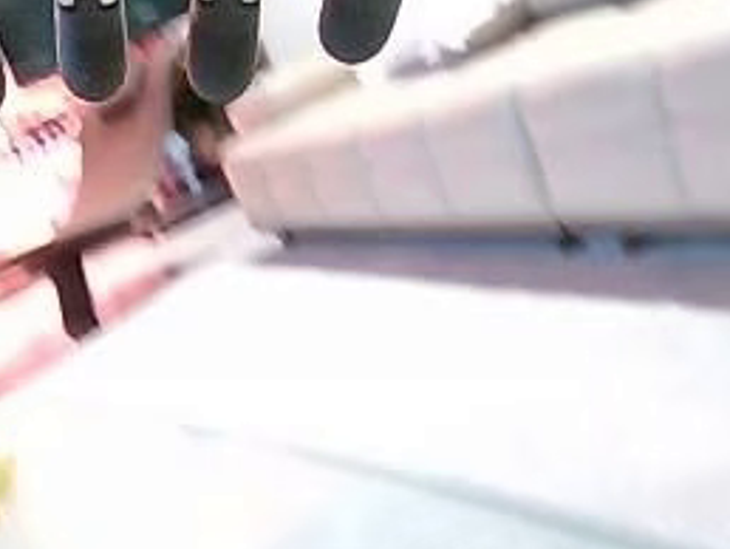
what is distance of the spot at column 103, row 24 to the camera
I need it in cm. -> 16.3
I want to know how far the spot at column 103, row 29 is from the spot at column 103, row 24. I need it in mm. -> 9
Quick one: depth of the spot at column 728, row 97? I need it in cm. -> 124.9
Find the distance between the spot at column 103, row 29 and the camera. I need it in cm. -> 17.2
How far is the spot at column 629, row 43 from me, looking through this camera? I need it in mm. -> 1385
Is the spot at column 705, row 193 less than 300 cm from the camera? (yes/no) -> Yes
